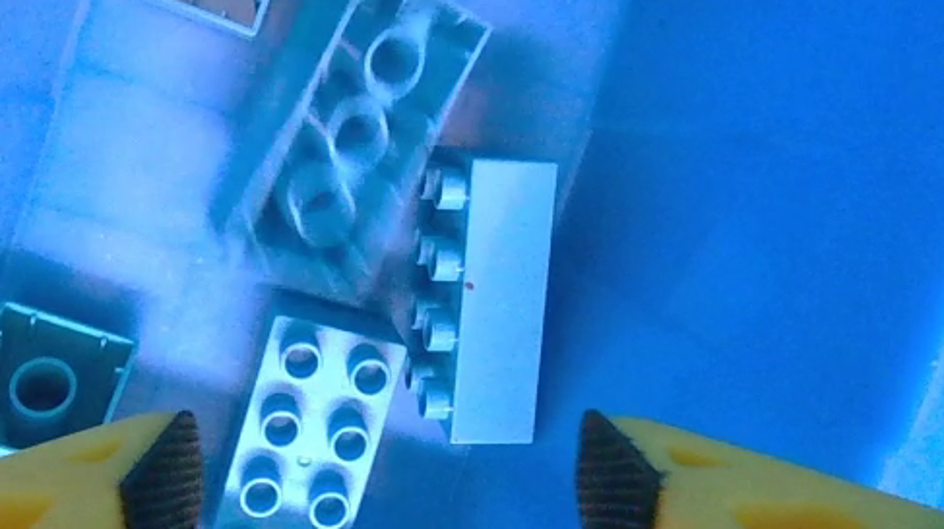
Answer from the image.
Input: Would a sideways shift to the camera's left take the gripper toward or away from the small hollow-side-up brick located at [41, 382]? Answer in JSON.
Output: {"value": "toward"}
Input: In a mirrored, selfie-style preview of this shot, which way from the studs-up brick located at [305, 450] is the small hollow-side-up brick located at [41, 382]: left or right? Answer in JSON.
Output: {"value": "right"}
